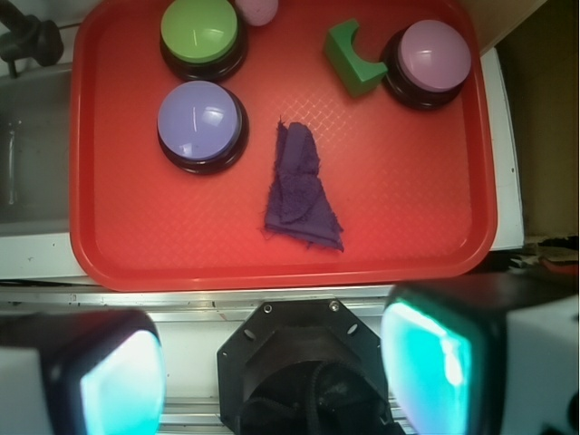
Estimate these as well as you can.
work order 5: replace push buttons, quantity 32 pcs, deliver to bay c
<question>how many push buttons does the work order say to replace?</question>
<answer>the work order says to replace 32 pcs.</answer>
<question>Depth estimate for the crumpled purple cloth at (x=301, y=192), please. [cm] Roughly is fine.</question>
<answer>27 centimeters</answer>
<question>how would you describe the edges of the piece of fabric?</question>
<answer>the edges look frayed, with loose threads sticking out.</answer>
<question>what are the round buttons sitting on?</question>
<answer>they're sitting on a red tray.</answer>
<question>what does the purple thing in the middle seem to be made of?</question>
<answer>it seems to be made of cloth.</answer>
